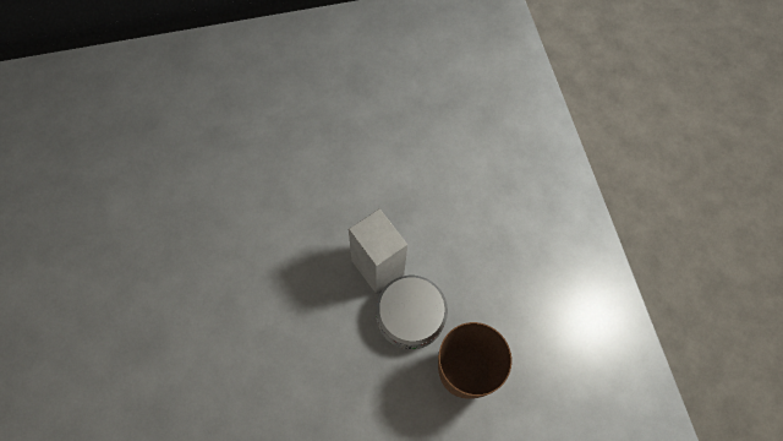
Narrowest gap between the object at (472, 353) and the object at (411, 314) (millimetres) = 16
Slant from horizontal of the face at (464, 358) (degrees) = 0
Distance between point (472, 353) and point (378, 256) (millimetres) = 179
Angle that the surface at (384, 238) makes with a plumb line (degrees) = 90
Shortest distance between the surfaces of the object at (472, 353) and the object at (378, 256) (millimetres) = 101
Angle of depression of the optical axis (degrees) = 68
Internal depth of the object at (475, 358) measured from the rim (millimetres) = 89
